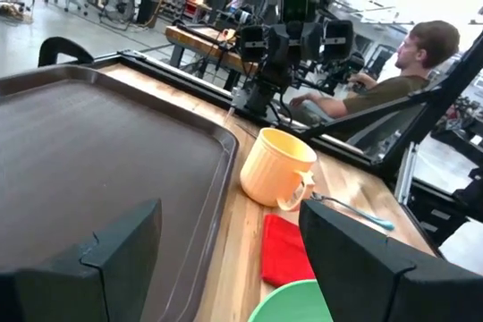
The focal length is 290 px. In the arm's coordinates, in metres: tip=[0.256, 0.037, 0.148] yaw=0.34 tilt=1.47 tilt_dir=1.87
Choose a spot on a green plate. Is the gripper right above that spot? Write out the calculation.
Green plate: at (294, 304)
Going straight down, the gripper lands: below the picture
Gap right in the picture ≈ 0.114 m
Gap up in the picture ≈ 0.082 m
Picture right, in the arm's axes = (cos(yaw), sin(yaw)) = (cos(0.34), sin(0.34)) = (0.943, 0.333)
Picture up, in the arm's axes = (-sin(yaw), cos(yaw)) = (-0.333, 0.943)
Move = gap right · picture right + gap up · picture up = 0.114 · (0.943, 0.333) + 0.082 · (-0.333, 0.943) = (0.080, 0.115) m
Target = tip + move = (0.256, 0.037) + (0.080, 0.115) = (0.336, 0.152) m
Distance to move = √(0.080² + 0.115²) = 0.140 m
Lined up (within 0.02 m)? 0.140 ≥ 0.02, so no
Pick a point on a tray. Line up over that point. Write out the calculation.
Tray: at (56, 147)
Going straight down, the gripper lands: below the picture
Gap right in the picture ≈ -0.160 m
Gap up in the picture ≈ 0.236 m
Picture right, in the arm's axes = (cos(yaw), sin(yaw)) = (cos(0.34), sin(0.34)) = (0.943, 0.333)
Picture up, in the arm's axes = (-sin(yaw), cos(yaw)) = (-0.333, 0.943)
Move = gap right · picture right + gap up · picture up = -0.160 · (0.943, 0.333) + 0.236 · (-0.333, 0.943) = (-0.229, 0.169) m
Target = tip + move = (0.256, 0.037) + (-0.229, 0.169) = (0.027, 0.206) m
Distance to move = √((-0.229)² + 0.169²) = 0.285 m
Already lined up (within 0.02 m)? 0.285 ≥ 0.02, so no
